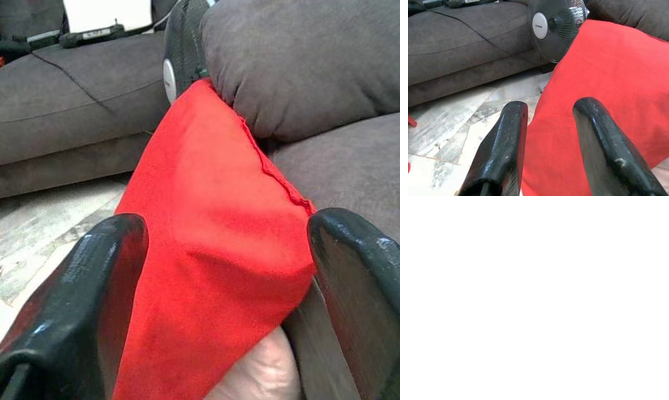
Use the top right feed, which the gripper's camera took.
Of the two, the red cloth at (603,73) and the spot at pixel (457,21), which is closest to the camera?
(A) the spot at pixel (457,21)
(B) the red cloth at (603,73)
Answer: (B)
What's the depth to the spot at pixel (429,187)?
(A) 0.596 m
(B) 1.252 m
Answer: (A)
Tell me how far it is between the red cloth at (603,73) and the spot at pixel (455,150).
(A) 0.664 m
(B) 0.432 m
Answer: (A)
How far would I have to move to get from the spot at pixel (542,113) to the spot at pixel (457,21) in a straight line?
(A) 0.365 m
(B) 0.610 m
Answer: (B)
